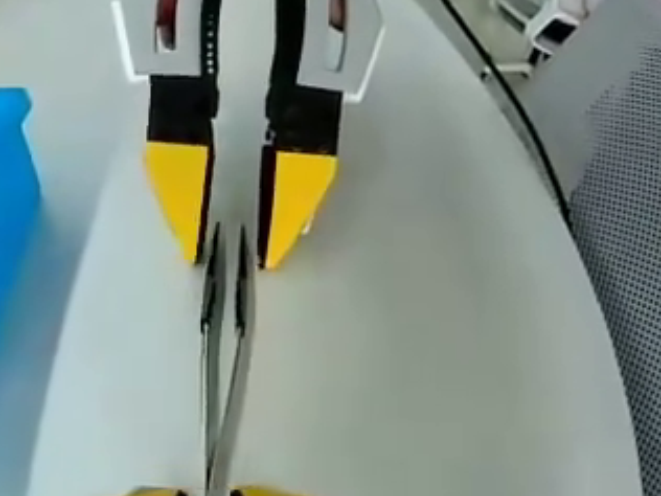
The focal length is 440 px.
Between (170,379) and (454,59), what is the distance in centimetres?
33.7

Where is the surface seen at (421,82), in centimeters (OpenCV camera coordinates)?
(7.0, -11.7, 29.8)

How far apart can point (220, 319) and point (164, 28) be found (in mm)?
100

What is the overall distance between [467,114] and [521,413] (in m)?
0.20

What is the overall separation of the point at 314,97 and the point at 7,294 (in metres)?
0.13

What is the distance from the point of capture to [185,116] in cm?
12.7

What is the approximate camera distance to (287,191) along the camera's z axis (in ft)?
0.47

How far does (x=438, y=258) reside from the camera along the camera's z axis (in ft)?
0.63

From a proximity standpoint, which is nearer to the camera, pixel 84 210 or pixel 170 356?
pixel 170 356

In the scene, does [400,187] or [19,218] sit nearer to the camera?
[19,218]

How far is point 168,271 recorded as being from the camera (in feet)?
0.51

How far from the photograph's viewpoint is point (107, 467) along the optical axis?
0.11 metres

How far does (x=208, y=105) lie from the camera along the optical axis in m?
0.13

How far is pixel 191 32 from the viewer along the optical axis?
118 mm

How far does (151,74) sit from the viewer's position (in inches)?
4.72

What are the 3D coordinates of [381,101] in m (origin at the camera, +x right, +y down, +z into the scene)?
(0.036, -0.090, 0.265)

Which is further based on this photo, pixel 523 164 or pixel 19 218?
pixel 523 164
